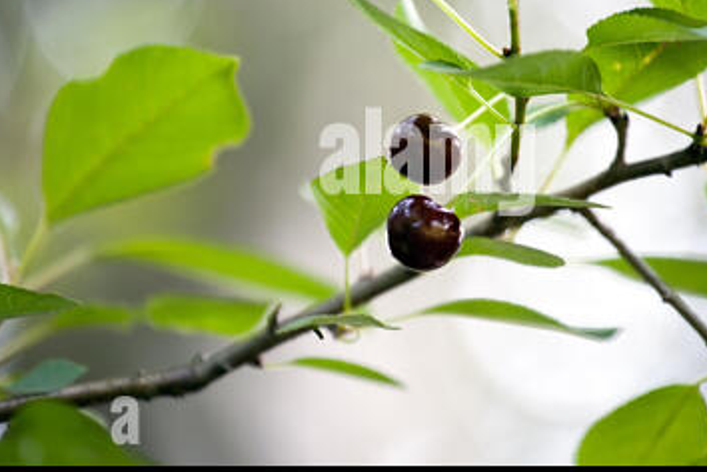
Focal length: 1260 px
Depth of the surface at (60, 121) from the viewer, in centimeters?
It's 32.9 cm away.

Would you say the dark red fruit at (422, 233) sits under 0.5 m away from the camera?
Yes

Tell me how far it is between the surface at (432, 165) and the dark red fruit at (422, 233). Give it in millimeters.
About 17 mm, straight-line.

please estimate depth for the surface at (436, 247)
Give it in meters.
It's roughly 0.270 m from the lens.

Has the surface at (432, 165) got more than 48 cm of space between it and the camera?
No

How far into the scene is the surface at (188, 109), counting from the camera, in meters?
It's 0.328 m away.

